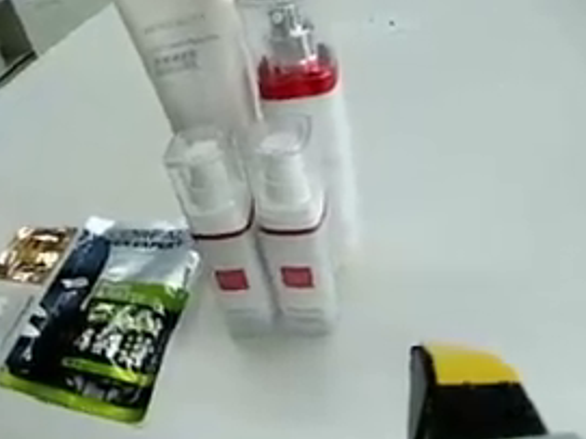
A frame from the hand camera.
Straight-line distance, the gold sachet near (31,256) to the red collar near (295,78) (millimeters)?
272 millimeters.
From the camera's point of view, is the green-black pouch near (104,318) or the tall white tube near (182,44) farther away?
The green-black pouch.
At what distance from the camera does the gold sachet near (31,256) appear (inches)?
13.1 inches.
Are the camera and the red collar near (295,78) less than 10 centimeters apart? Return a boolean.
False
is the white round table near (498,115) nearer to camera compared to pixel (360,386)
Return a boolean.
False
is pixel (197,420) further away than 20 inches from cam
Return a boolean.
False
